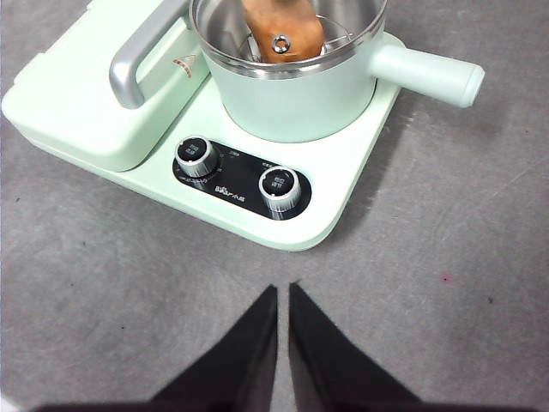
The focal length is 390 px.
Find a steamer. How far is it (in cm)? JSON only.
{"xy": [300, 98], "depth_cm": 30.2}
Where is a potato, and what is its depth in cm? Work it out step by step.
Pixel: (279, 26)
Edges: (251, 31), (322, 31)
Size in pixels = 322 − 251 = 71 px
Actual size ≈ 6.0 cm
Depth = focal length × actual size ÷ size in pixels = 390 × 6.0 ÷ 71 = 33.0 cm
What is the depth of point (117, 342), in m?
0.345
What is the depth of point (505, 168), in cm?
37.4
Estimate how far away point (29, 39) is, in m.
0.579
